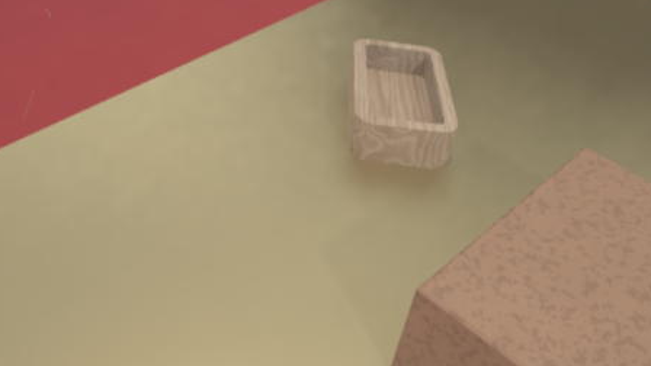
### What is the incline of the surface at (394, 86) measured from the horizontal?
approx. 0 degrees

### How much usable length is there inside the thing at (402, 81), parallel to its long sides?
approx. 60 mm

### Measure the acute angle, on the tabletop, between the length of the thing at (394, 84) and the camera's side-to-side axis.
approx. 88 degrees

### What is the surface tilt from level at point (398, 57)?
approx. 90 degrees

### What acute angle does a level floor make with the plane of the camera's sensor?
approx. 51 degrees

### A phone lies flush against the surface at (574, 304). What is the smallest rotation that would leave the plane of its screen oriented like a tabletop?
approx. 0 degrees

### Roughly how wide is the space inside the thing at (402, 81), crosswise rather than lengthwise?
approx. 30 mm

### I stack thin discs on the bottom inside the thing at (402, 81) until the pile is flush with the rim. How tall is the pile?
approx. 12 mm

